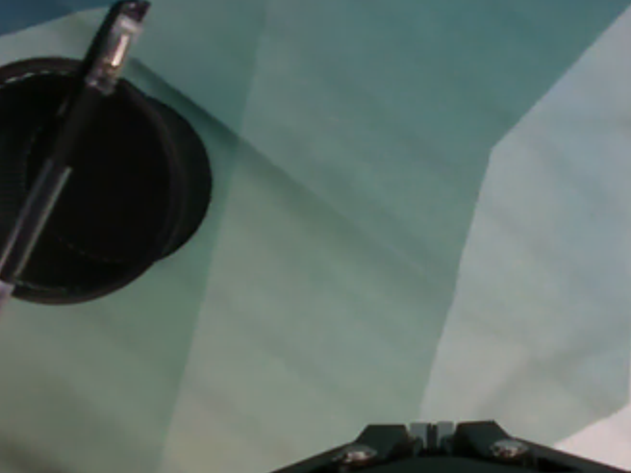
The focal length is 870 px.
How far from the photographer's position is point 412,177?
426mm

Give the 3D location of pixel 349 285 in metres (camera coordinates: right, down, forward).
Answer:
(0.017, 0.024, 0.431)

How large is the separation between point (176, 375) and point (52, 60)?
0.17 meters

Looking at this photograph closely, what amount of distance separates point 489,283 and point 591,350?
2.51 inches

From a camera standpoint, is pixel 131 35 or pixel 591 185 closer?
pixel 131 35

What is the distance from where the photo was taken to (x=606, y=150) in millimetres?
423

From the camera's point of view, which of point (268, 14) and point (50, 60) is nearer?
point (50, 60)

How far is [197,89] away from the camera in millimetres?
425

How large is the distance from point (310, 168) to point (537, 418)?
17.1 cm

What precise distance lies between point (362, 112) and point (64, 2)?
146 millimetres

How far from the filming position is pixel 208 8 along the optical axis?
0.42 metres

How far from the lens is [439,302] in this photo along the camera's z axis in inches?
16.96

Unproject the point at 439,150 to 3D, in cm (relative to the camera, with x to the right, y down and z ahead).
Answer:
(6.1, -4.2, 42.5)

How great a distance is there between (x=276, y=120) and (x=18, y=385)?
174 millimetres

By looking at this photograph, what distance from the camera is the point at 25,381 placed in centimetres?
43.7

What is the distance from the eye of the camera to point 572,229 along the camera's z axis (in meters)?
0.43

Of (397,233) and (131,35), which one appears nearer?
(131,35)

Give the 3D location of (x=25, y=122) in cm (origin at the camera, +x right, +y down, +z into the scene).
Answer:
(-12.0, -4.8, 38.5)

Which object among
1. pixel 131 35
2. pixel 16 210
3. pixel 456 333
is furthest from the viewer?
pixel 456 333

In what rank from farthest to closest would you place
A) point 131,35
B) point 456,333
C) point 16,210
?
point 456,333, point 16,210, point 131,35

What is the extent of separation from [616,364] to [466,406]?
8.0cm

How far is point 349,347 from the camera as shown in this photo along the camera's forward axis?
43.3cm

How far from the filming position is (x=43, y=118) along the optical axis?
1.290ft
